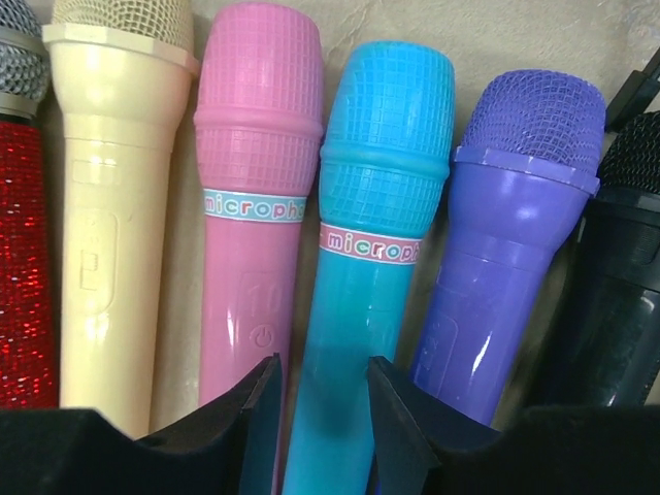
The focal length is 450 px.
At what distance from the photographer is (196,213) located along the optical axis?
186 mm

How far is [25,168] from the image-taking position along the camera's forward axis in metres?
0.161

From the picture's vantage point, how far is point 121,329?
16.1 cm

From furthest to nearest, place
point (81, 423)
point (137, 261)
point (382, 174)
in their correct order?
point (137, 261)
point (382, 174)
point (81, 423)

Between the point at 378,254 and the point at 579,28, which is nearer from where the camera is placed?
the point at 378,254

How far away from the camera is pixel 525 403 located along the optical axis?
166mm

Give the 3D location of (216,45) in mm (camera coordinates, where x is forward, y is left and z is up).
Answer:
(144, 37, 65)

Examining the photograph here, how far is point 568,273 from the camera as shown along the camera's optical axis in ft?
0.534

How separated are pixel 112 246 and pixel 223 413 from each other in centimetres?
9.3

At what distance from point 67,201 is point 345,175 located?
0.097 metres

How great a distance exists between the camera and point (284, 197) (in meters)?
0.151

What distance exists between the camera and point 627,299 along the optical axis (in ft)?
0.473

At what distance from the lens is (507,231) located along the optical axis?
142 mm

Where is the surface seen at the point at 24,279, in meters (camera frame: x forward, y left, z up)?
(0.163, 0.112, -0.012)

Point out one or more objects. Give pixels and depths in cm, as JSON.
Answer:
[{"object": "blue microphone", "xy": [371, 268], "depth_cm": 14.9}]

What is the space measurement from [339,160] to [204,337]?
0.079 metres

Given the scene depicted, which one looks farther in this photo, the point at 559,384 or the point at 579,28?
the point at 579,28

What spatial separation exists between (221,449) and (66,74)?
135 millimetres
